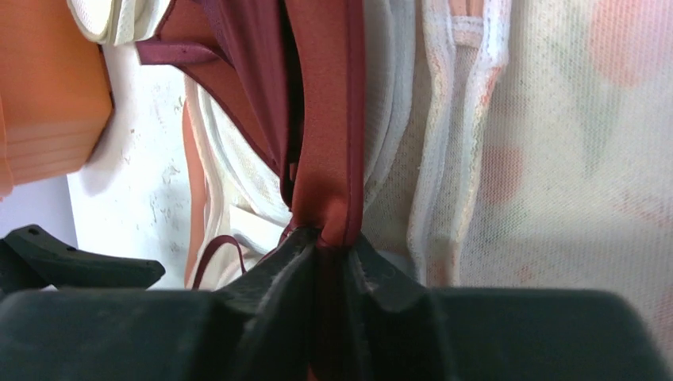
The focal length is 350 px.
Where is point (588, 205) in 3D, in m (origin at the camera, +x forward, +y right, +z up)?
(0.105, 0.078, -0.005)

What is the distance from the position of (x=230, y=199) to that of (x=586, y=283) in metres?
0.186

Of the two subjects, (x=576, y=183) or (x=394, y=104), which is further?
(x=394, y=104)

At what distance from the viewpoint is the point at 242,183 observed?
0.674 feet

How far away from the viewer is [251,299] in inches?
2.79

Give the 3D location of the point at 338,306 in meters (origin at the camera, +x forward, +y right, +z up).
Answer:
(0.106, 0.001, -0.036)

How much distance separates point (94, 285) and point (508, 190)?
29.8 cm

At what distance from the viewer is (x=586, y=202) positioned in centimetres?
10.5

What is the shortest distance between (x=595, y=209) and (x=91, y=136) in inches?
19.42

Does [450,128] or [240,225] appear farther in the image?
[240,225]

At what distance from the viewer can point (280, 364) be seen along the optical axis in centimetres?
6.2

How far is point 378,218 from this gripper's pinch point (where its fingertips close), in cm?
2.4

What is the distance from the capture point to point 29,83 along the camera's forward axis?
1.052 feet

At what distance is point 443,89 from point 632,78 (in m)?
0.052

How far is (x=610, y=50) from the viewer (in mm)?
97

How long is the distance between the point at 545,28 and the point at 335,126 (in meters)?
0.073

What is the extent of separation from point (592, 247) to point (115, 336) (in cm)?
12.5

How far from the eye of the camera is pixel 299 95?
125 mm

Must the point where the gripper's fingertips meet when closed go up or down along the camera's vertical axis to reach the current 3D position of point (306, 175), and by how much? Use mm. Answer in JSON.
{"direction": "up", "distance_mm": 23}

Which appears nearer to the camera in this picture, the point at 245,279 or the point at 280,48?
the point at 245,279

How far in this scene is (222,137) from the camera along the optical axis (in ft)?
0.684

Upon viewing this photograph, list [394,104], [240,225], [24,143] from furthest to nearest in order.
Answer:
1. [24,143]
2. [240,225]
3. [394,104]

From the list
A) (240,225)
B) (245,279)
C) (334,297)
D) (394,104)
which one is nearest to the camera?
(245,279)

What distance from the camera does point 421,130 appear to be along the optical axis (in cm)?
13.4

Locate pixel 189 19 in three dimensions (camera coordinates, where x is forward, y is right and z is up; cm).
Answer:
(16.2, -6.8, 8.1)

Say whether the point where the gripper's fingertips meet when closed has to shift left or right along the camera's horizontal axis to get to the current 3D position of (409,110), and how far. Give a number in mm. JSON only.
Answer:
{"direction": "right", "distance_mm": 32}

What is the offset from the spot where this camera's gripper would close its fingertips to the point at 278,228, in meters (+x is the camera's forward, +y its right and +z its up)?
(0.037, -0.027, -0.003)
